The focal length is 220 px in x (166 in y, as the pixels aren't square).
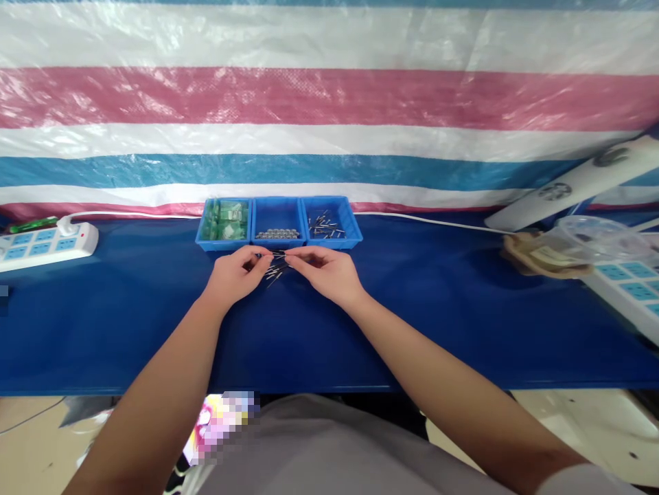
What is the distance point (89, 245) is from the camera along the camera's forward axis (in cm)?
30.2

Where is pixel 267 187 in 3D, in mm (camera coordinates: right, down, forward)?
(-122, -158, 413)

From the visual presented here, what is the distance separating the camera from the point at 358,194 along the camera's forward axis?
1.623 ft

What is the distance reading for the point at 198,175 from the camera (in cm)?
34.4

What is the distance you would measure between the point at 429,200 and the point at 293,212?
0.920ft

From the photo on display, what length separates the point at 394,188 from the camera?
19.37 inches

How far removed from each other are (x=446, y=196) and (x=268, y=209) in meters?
0.36

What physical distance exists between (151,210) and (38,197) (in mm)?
221

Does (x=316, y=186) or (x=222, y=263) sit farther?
(x=316, y=186)

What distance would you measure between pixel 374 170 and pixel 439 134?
0.330ft

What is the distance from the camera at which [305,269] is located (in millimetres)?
314

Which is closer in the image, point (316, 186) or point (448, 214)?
point (316, 186)

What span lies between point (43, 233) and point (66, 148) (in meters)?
0.24

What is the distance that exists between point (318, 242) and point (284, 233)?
0.223 feet

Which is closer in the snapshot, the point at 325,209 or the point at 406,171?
the point at 406,171

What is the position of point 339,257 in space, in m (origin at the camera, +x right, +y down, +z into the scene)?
(0.011, 0.019, 0.319)

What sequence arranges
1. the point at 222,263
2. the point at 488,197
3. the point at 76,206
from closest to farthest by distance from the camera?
1. the point at 222,263
2. the point at 76,206
3. the point at 488,197

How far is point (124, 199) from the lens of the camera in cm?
33.2

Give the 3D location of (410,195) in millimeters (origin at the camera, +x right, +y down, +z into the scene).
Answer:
(154, -142, 506)

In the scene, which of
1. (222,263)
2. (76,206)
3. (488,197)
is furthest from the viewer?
(488,197)

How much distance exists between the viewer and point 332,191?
0.46 m

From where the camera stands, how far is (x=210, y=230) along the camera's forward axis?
0.37m

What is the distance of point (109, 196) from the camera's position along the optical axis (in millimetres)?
318
